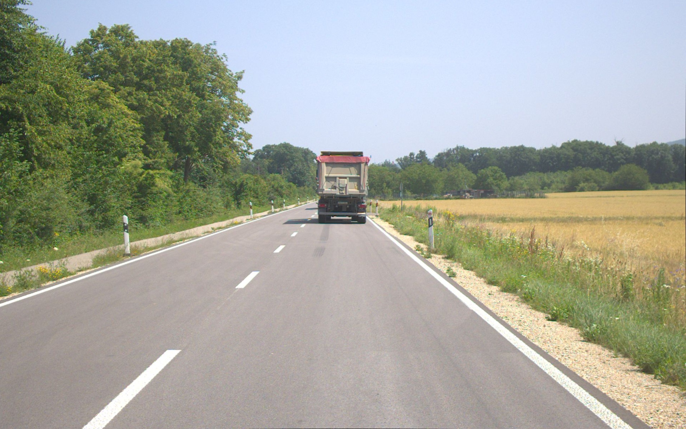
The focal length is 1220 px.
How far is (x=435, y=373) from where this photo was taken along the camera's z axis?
10.6 metres

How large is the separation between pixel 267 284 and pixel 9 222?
49.3 feet

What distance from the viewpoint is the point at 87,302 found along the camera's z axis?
17918mm

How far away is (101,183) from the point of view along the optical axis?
4799cm

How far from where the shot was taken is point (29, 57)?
149ft

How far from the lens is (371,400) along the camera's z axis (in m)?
9.26

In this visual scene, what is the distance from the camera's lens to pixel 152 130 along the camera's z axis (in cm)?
7584

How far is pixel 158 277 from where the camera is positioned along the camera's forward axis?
22.9 meters

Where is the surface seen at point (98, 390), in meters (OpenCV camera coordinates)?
(-1.88, 1.39, 9.49)

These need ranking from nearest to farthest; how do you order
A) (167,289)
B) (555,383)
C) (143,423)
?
(143,423)
(555,383)
(167,289)

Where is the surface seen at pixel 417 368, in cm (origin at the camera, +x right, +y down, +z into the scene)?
(68, 140, 1092)

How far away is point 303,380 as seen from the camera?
1017 centimetres

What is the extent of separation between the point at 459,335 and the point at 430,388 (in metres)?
3.80

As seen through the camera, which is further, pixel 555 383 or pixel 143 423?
pixel 555 383

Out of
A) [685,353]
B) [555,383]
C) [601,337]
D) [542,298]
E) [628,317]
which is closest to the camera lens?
[555,383]

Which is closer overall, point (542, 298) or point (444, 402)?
point (444, 402)

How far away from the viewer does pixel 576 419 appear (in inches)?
331

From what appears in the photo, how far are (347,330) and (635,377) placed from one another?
3932 mm

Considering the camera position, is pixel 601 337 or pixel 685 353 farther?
pixel 601 337

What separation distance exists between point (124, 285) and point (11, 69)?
84.3 feet

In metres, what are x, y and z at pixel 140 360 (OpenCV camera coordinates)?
(-1.85, 1.38, 11.32)

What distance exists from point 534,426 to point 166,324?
7.16m

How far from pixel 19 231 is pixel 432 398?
28.2m
